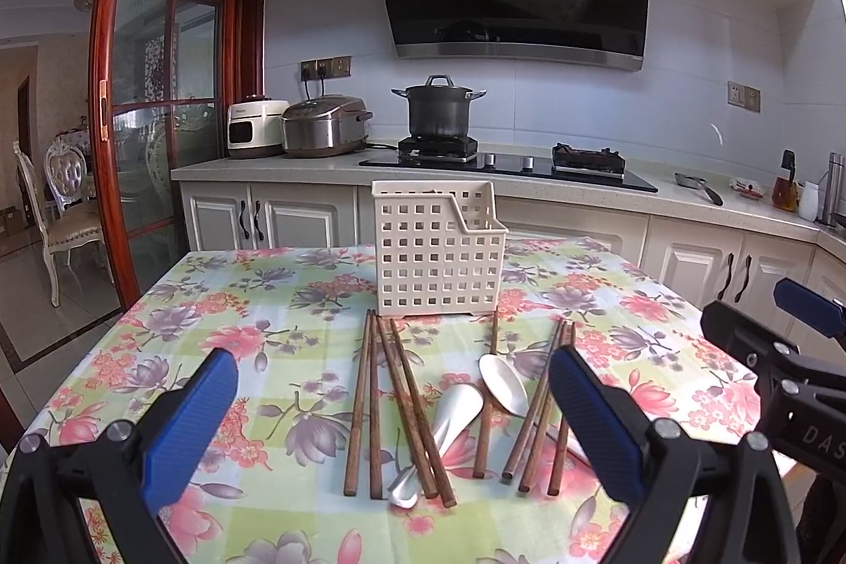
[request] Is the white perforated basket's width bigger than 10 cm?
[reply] Yes.
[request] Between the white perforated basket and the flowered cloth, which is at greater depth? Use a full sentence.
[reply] Given the white perforated basket and the flowered cloth, the farther one from the lens is the white perforated basket.
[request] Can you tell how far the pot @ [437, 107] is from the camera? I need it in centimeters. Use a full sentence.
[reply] The distance between the lens and the pot @ [437, 107] is 104.9 cm.
